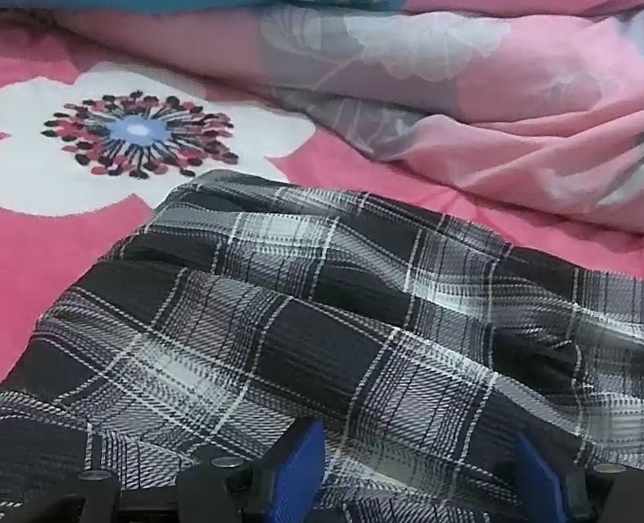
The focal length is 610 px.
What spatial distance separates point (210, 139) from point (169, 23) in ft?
0.43

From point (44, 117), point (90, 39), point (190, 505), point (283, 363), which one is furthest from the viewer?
point (90, 39)

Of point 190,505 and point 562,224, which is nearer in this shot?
point 190,505

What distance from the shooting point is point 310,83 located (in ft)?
1.44

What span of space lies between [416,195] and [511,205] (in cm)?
7.3

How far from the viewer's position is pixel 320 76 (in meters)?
0.43

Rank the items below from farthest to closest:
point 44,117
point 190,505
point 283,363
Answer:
point 44,117 → point 283,363 → point 190,505

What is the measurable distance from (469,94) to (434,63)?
1.32 inches

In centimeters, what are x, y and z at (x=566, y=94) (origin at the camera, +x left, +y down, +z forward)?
(-17.0, -12.2, 39.7)

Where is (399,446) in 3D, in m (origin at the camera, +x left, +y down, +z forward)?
(-0.019, 0.047, 0.147)

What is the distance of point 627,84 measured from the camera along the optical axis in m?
0.39

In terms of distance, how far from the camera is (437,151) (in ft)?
1.32

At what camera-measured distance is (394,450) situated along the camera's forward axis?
0.483 feet

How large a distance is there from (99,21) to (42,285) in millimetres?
337

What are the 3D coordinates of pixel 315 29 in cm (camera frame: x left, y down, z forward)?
(0.9, -16.5, 41.3)

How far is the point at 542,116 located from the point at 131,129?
28.1cm

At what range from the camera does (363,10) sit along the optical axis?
41.7 centimetres

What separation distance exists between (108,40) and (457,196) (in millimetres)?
321

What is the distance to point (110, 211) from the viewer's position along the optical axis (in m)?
0.27

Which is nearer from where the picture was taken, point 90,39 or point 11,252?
point 11,252

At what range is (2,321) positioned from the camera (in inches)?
7.33

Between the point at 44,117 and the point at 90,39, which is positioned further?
the point at 90,39

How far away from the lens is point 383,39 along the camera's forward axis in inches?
15.99
